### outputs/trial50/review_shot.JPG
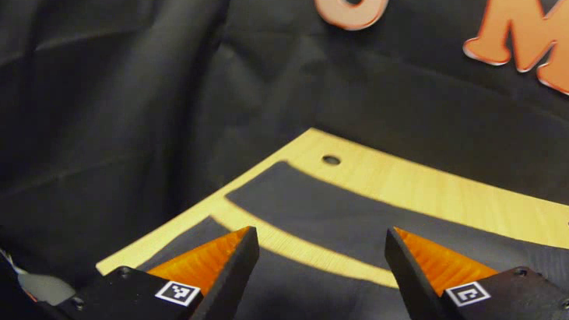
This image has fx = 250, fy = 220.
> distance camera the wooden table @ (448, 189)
Around 63.3 centimetres.
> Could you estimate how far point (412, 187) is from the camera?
Approximately 64.3 centimetres.
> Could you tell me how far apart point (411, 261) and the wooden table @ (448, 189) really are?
Looks like 68.4 centimetres.
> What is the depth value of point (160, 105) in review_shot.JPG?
About 73.0 centimetres.
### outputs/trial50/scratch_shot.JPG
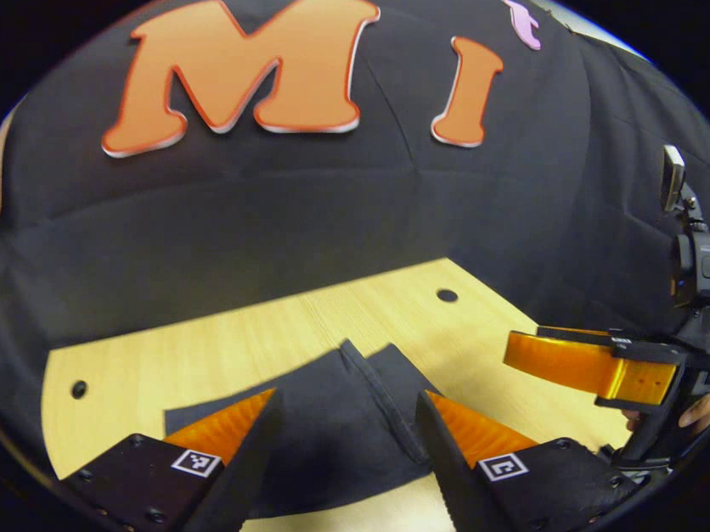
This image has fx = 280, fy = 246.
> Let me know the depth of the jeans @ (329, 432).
28.4 centimetres from the camera.
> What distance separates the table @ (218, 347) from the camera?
I'd estimate 40.2 centimetres.
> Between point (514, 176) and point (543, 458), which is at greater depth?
Point (514, 176) is the farther one.
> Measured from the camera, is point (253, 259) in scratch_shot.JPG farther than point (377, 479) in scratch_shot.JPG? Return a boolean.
true
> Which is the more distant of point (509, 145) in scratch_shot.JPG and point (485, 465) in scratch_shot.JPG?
The more distant is point (509, 145) in scratch_shot.JPG.
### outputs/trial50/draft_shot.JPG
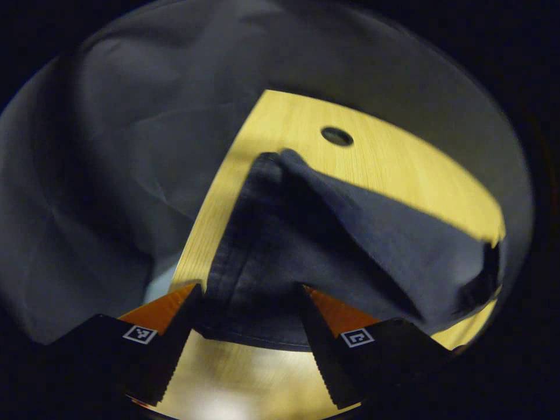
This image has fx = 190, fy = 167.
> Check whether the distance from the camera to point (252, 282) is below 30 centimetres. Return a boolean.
true
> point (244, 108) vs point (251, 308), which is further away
Farther: point (244, 108)
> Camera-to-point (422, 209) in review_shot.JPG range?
55.4 centimetres.
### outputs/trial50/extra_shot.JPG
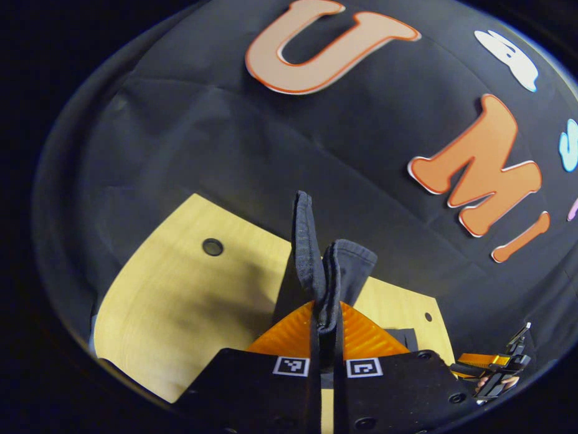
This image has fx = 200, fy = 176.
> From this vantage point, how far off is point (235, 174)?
I'd say 48.6 centimetres.
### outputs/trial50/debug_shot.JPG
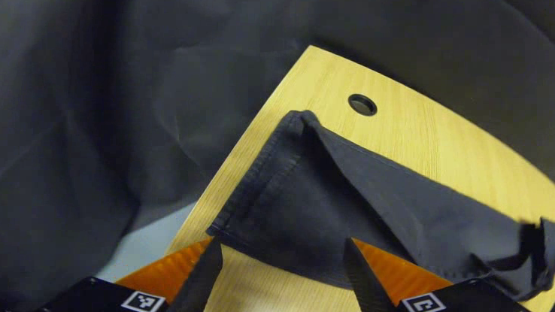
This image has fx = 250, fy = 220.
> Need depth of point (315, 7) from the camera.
Looks like 37.1 centimetres.
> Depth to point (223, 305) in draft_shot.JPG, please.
Close to 13.0 centimetres.
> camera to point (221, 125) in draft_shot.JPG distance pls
Approximately 46.4 centimetres.
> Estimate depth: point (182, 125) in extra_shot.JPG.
Somewhere near 39.0 centimetres.
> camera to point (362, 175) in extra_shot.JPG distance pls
Its depth is about 39.7 centimetres.
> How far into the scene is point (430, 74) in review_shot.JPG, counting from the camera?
56.4 centimetres or so.
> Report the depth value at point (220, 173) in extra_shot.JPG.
Estimated at 49.2 centimetres.
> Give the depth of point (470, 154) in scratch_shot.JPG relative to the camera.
I'd estimate 49.0 centimetres.
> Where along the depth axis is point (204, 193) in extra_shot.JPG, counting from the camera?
Roughly 55.1 centimetres from the viewpoint.
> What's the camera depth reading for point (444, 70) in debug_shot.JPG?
35.5 centimetres, roughly.
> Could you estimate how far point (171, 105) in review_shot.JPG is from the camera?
It's about 76.4 centimetres away.
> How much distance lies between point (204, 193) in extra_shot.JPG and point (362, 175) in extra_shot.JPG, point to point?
Roughly 43.5 centimetres in a straight line.
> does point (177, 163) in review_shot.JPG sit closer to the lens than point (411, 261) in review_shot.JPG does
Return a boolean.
false
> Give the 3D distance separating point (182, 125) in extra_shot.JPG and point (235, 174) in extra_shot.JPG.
Best guess: 20.8 centimetres.
